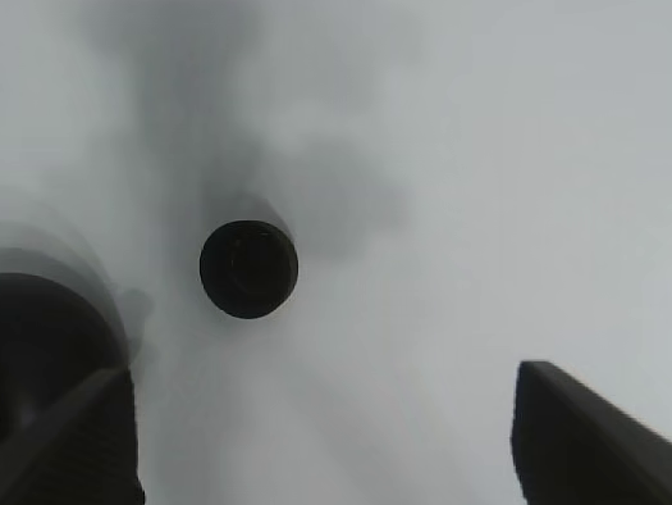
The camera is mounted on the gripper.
Distance from the point at column 3, row 204 to the point at column 76, row 372, in inches? Number only. 5.3
Which is farther from the spot the photo was taken from, the point at column 265, row 137 or the point at column 76, row 372? point at column 265, row 137
What is the direct line distance between the point at column 451, row 350 and the point at column 174, row 182, in inches? Number only. 6.8
What's the distance from my viewpoint to the point at column 174, row 182, in inches? Number only. 13.7
Report the depth value at the point at column 186, row 144. Measure in inches. Number only. 13.5
